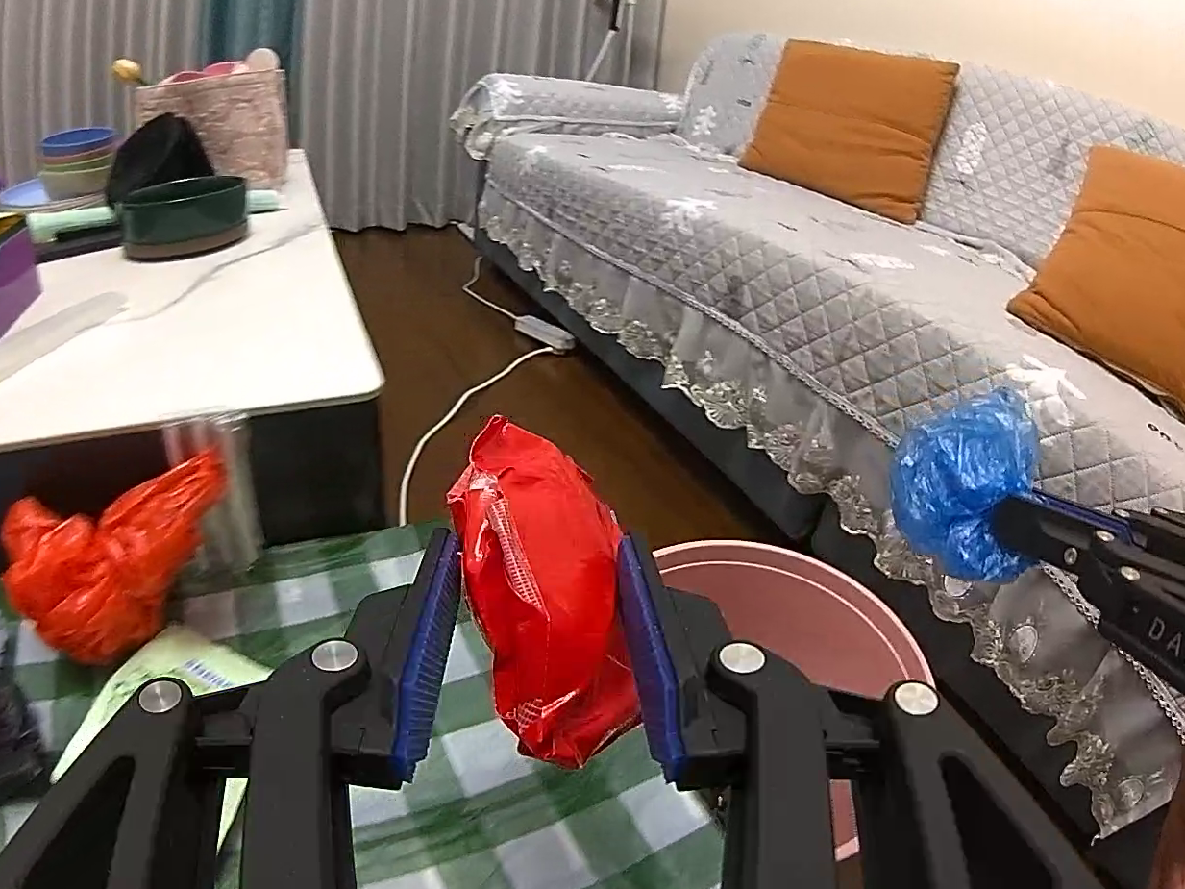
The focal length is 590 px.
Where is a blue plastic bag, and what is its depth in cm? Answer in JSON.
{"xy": [960, 461], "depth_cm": 17.3}
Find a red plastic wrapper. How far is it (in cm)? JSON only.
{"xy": [538, 540], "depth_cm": 10.9}
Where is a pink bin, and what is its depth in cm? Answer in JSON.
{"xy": [783, 601], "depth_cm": 40.8}
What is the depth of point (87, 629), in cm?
20.0
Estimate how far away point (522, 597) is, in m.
0.100
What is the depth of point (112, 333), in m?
0.329
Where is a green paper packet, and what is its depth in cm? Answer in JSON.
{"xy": [207, 666], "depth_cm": 23.7}
